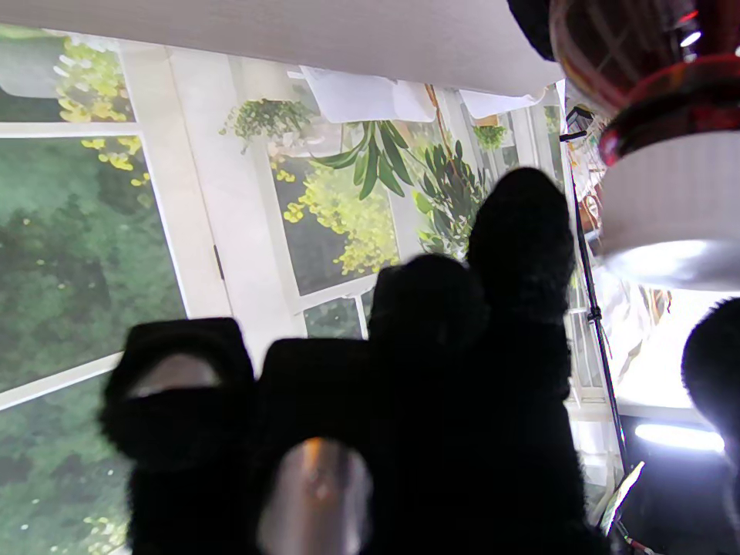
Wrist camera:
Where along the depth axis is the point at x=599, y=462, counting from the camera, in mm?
Maybe 1156 millimeters.
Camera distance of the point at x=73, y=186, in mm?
The depth is 373 millimeters.
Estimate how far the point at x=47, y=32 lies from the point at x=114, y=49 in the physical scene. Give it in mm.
About 51 millimeters.
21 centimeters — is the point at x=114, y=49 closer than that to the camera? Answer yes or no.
no
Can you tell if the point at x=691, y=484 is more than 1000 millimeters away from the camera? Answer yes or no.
yes
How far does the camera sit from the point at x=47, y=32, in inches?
The point at x=47, y=32 sits about 14.2 inches away.
